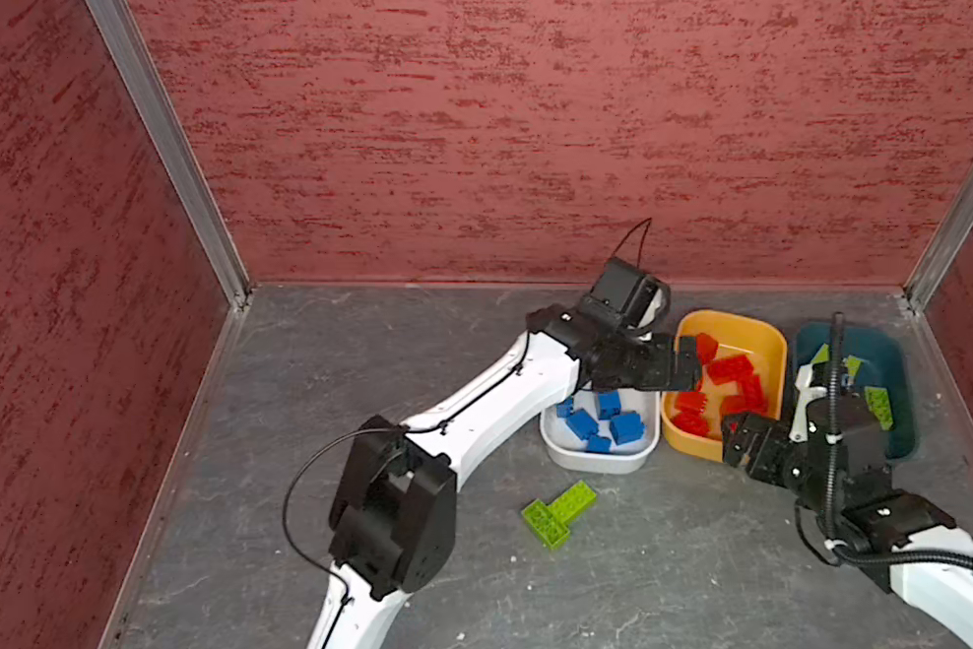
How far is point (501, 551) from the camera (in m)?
0.935
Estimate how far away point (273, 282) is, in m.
1.251
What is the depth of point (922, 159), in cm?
107.7
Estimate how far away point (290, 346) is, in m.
1.159
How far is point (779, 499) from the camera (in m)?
0.994
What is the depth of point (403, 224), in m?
1.166
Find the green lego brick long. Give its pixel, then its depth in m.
(572, 503), 0.963 m
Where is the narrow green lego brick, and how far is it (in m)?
(545, 523), 0.946 m
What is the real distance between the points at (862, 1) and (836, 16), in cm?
3.3
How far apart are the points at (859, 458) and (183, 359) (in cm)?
96.7
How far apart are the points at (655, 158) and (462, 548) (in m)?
0.625
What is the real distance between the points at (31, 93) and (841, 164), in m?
1.050
